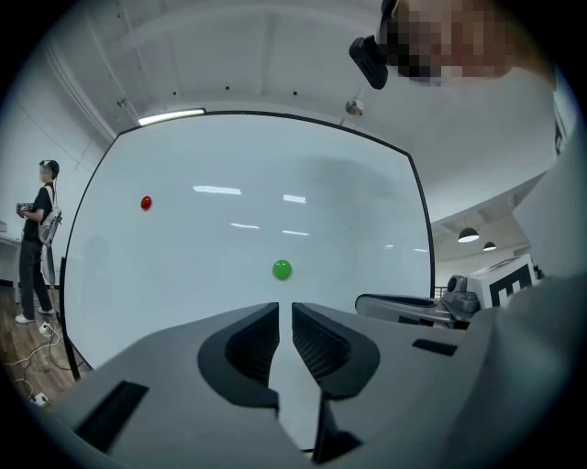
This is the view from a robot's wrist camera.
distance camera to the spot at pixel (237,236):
22.4 cm.
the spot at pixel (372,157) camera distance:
31.6 cm.
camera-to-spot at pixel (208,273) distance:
20.3 cm.
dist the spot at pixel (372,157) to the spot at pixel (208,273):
46.4 cm.
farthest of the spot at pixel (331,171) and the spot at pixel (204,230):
The spot at pixel (331,171).
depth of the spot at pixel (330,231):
24.7 cm.
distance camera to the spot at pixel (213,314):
18.8 cm.
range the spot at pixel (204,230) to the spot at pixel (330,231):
22.5 cm.
